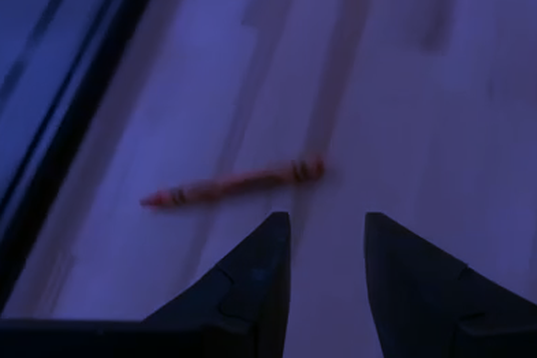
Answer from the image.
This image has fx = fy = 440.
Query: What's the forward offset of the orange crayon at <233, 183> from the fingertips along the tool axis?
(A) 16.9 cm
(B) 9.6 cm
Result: (B) 9.6 cm
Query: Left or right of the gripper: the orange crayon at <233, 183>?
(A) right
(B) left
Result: (B) left
